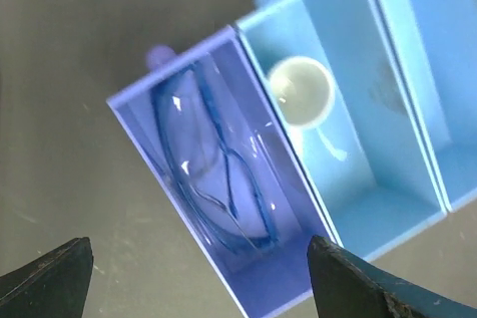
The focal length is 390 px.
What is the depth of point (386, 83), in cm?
23.3
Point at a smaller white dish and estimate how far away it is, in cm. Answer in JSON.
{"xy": [303, 85], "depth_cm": 26.6}
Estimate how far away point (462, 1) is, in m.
0.23
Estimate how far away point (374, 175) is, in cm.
30.8
